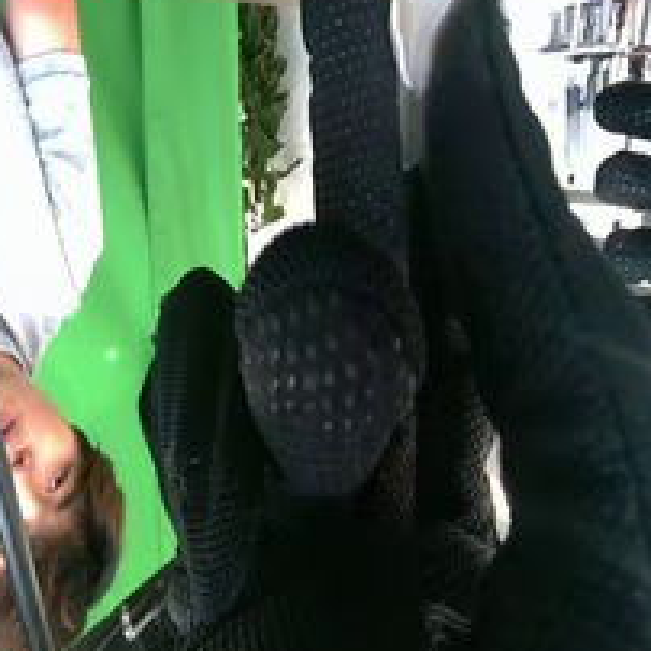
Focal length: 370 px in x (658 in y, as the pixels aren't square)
The spot at pixel (136,75) is how far from the camera, in centimeters? 95
The spot at pixel (159,220) is how far from the camera, in centimeters? 100
How far apart are the spot at pixel (136,75) and the spot at pixel (156,233) in real space, point to point, in centimeters? 23
What's the distance between the spot at pixel (159,220) and the spot at pixel (156,240), in centimeters? 3
What's the camera's distance to the spot at pixel (156,240), in centimeters? 99
Can you tell how far the spot at pixel (107,340) is from the camera, in centimeters? 96
Camera distance of the spot at pixel (178,53), in centimeters? 100
i need the depth for the spot at pixel (98,314)
Answer in centimeters. 94
